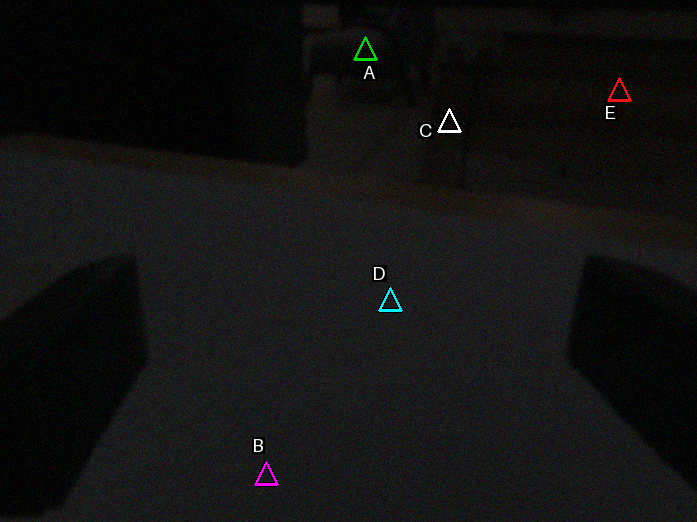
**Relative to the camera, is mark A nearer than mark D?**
no

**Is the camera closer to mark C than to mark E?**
no

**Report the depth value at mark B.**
0.19 m

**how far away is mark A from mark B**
3.15 m

